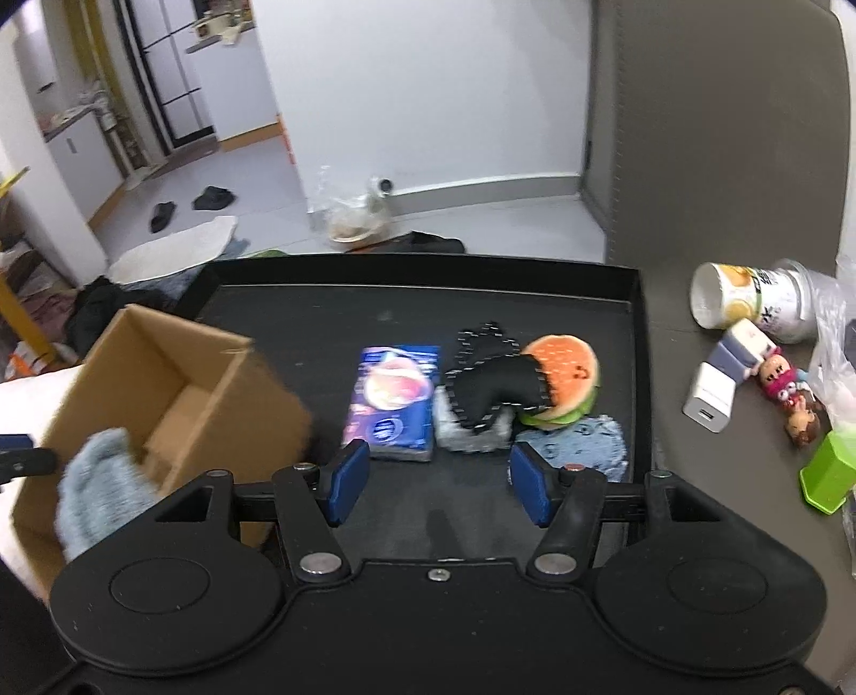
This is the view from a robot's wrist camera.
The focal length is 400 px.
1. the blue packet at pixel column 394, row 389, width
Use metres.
0.051m
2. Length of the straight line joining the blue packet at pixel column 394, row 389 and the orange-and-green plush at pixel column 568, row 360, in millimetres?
107mm
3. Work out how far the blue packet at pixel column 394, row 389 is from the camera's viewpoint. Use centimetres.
24.5cm
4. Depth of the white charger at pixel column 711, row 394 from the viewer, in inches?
9.9in
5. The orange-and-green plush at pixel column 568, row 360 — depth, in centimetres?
22.2cm
